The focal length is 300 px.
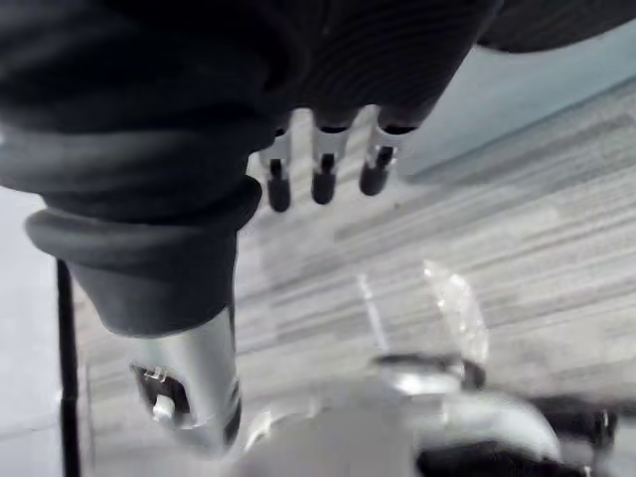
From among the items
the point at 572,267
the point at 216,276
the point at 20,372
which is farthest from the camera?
the point at 20,372

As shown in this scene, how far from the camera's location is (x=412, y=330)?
599mm

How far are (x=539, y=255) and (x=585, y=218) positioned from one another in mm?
94

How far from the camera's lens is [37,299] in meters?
1.07

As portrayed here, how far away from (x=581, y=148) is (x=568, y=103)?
0.08 m

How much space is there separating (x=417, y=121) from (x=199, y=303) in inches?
5.73

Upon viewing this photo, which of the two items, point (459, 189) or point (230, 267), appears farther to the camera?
point (459, 189)

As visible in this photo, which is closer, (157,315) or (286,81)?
(286,81)

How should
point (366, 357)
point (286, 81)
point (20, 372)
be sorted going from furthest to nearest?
point (20, 372) > point (366, 357) > point (286, 81)

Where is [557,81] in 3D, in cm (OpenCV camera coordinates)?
(42.3, -28.7, 50.5)

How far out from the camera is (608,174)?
0.50 m

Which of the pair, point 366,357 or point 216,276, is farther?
point 366,357

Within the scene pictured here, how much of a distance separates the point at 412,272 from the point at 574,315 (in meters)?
0.27

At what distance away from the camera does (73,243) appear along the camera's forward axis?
0.13 meters

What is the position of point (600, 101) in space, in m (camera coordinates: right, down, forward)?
(0.498, -0.255, 0.503)

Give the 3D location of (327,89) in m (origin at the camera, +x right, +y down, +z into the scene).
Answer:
(0.006, -0.051, 0.096)

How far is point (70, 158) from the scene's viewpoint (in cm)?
10.2

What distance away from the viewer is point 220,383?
233mm

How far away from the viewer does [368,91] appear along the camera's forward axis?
0.10m

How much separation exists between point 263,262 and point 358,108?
679mm

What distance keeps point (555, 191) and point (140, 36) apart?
0.66m

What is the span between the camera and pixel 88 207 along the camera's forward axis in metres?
0.12

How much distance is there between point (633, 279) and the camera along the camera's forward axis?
469 millimetres
